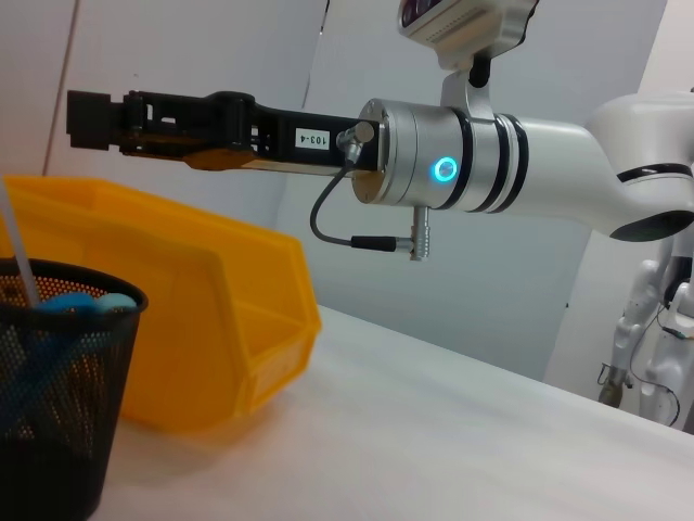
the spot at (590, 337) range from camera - 2.26 meters
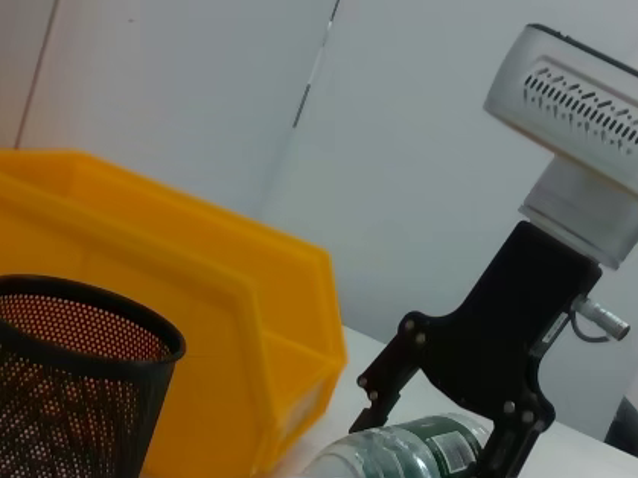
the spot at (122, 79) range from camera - 0.62 meters
